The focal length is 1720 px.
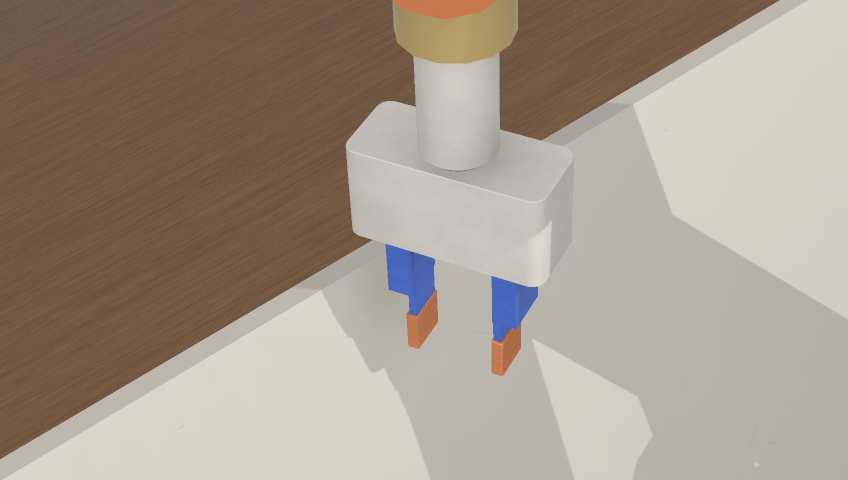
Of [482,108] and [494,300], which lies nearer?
[482,108]

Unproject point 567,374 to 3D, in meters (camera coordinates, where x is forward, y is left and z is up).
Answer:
(1.124, -0.094, -0.088)

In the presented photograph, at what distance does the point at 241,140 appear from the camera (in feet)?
11.207

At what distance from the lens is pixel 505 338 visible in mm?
970

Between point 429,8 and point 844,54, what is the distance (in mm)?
514

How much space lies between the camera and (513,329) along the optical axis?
3.205 ft

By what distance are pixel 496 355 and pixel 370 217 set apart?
0.368 ft

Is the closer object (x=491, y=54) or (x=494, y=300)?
(x=491, y=54)

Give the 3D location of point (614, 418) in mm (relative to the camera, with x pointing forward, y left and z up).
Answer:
(1160, -129, -121)

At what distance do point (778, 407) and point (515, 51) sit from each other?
2.253 metres

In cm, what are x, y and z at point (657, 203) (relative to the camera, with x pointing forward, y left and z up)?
(113.6, -15.5, 2.4)

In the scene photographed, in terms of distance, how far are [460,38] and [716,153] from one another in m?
0.381

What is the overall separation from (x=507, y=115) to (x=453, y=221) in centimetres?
230.1

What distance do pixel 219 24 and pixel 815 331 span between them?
2.977 m

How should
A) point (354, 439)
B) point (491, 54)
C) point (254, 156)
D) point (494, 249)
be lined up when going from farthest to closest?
1. point (254, 156)
2. point (354, 439)
3. point (494, 249)
4. point (491, 54)

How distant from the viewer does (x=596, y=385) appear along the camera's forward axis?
3.747ft

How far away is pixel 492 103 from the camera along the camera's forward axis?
87.2 cm

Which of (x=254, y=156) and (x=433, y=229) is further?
(x=254, y=156)

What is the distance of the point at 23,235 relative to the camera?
328.0cm

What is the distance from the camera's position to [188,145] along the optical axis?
3.465 metres

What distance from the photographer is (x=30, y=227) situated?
330.5 cm

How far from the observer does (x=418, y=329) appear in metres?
0.992

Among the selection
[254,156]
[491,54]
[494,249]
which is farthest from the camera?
[254,156]
